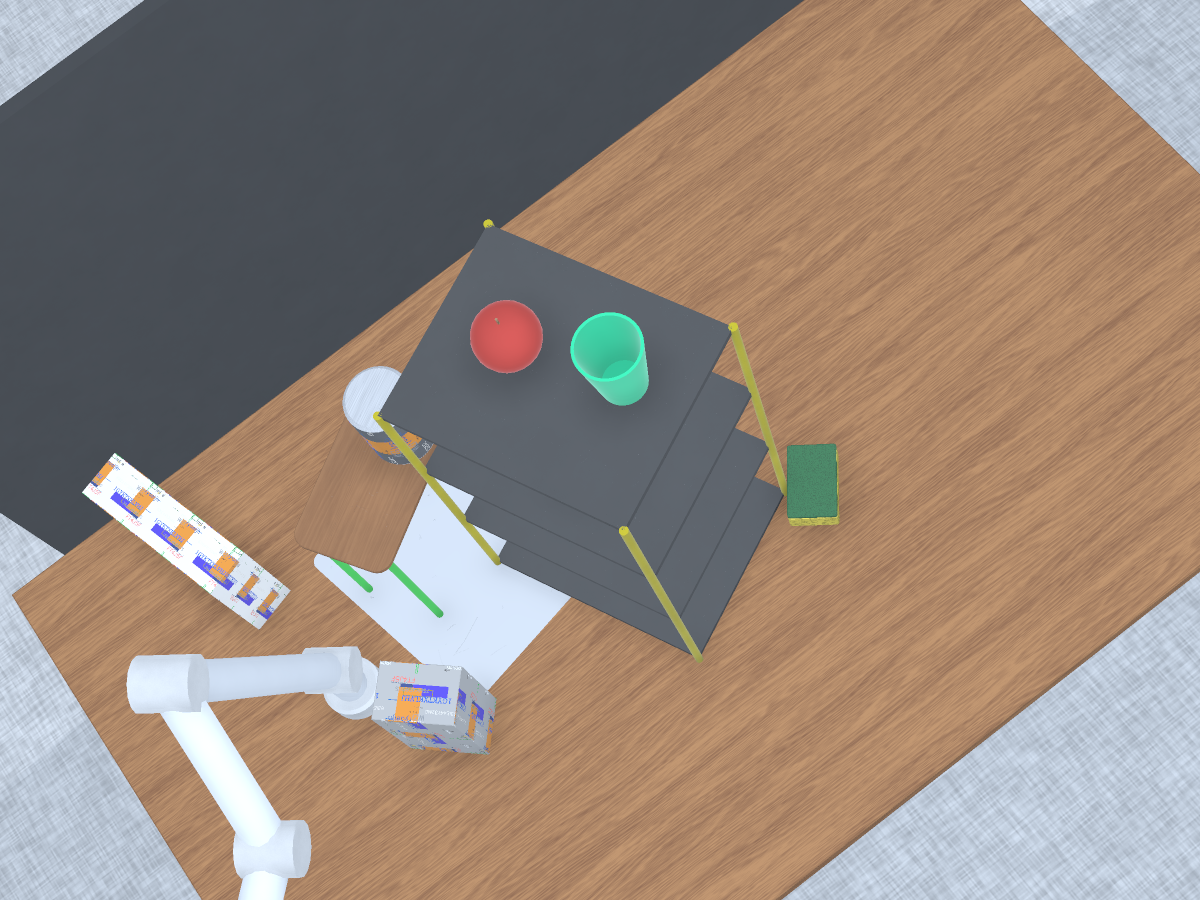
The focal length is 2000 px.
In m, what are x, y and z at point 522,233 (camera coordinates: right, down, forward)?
(-0.097, -0.271, 2.505)

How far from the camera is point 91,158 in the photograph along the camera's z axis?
232.7 centimetres

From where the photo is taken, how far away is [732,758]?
223.4 cm

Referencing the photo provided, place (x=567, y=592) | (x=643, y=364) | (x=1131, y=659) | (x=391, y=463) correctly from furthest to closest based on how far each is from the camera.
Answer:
1. (x=1131, y=659)
2. (x=567, y=592)
3. (x=391, y=463)
4. (x=643, y=364)

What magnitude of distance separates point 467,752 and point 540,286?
0.630 m

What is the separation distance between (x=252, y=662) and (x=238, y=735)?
0.419 m

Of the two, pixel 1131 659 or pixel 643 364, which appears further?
pixel 1131 659

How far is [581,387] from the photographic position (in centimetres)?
187.8

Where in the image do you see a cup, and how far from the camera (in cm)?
[612,357], 186.7 cm

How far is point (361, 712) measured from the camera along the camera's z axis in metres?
2.303

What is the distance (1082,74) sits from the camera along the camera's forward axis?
243.5cm

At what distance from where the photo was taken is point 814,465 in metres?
2.294

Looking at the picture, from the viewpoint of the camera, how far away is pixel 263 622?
7.840ft

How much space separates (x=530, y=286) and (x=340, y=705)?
0.634 metres

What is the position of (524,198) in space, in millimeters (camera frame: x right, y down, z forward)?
(-113, -376, 2990)

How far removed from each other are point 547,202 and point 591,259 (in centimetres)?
10.1

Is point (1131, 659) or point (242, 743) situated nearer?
point (242, 743)

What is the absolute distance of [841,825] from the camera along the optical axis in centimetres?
218.7

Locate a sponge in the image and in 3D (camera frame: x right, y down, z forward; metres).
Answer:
(812, 484), at (0.243, 0.039, 2.287)
